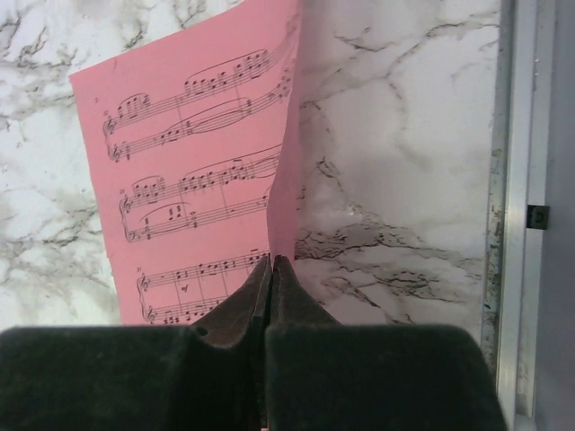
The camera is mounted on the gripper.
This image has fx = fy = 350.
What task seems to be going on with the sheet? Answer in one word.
Folding
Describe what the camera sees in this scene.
A pink sheet printed with black music notation lies on a white marbled surface with grey veins, and its right side is bent upward at the dark gripper. The gripper's black fingers come in from the bottom of the view. A grey metallic strip runs along the right side.
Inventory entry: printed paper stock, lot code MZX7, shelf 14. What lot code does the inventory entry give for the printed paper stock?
The lot code is MZX7.
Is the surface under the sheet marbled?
Yes, the surface has a white and grey marbled pattern.
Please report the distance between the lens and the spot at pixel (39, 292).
0.255 metres
